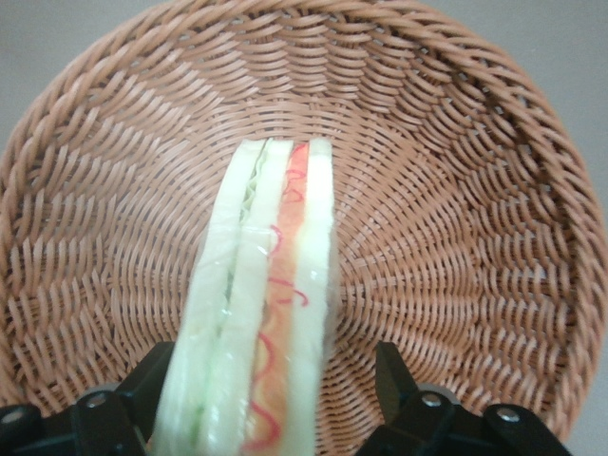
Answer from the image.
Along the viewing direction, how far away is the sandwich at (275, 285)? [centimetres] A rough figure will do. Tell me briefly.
13cm.
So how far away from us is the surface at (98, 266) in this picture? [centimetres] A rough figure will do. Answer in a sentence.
It's about 20cm away.
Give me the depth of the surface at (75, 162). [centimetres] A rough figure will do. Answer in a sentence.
It's about 17cm away.
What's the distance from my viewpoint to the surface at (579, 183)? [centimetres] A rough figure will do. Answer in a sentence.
I'd say 16cm.
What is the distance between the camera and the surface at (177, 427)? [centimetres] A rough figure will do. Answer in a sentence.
The surface at (177, 427) sits about 11cm away.
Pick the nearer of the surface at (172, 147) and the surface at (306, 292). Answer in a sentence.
The surface at (306, 292) is closer.
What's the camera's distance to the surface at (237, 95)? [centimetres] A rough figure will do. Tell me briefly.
Around 19cm.
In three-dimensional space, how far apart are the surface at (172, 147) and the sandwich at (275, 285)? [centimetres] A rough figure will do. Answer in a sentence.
I get 11cm.
